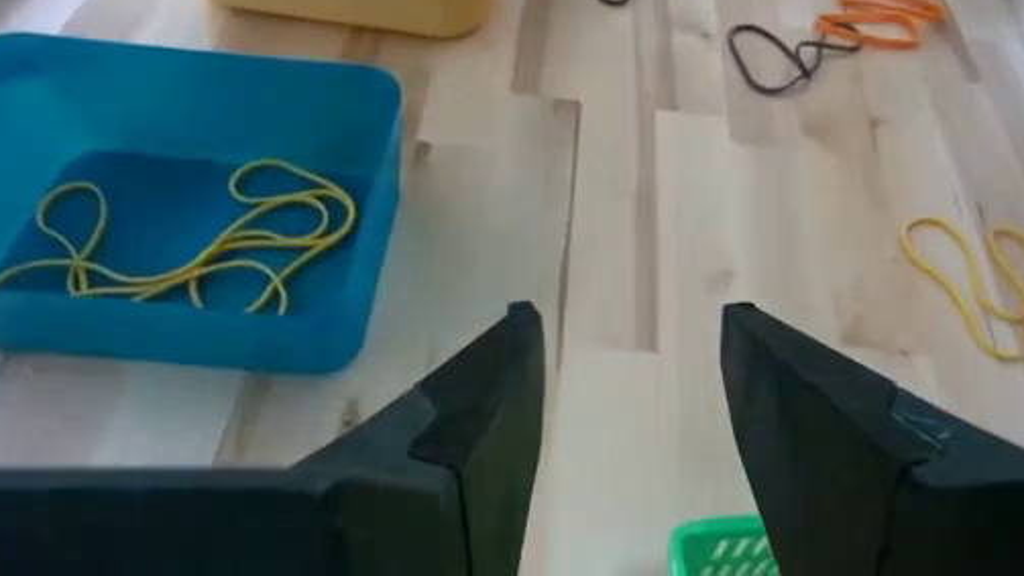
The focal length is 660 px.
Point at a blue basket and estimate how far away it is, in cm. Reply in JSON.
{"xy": [47, 110], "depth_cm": 30.6}
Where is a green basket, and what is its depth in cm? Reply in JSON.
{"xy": [717, 544], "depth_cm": 20.8}
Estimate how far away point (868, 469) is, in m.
0.063
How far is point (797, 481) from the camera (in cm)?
7.9
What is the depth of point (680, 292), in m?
0.318
